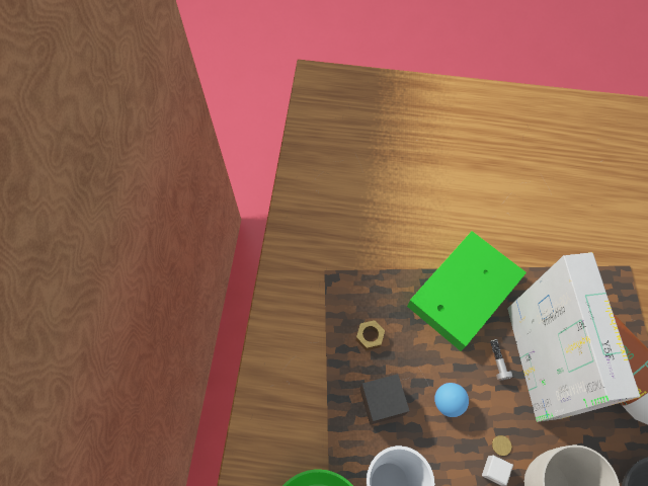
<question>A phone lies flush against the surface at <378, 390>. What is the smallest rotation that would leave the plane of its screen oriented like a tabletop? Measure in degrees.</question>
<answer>0</answer>
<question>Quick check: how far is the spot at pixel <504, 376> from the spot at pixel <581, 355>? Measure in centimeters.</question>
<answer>14.9</answer>
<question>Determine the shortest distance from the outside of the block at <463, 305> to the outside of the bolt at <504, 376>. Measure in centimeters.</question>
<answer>1.9</answer>
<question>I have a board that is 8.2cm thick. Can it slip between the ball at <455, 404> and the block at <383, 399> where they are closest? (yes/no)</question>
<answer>no</answer>
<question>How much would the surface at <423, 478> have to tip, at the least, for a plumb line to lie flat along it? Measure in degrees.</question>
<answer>6</answer>
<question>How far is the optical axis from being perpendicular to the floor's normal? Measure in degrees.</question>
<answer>67</answer>
